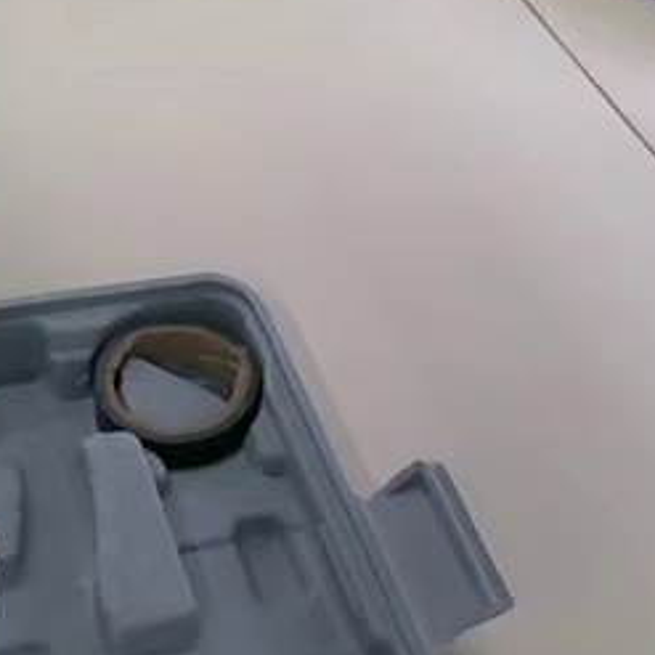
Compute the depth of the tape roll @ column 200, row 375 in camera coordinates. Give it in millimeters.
278 millimeters.
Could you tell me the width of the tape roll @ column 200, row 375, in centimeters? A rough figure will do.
4 centimeters.
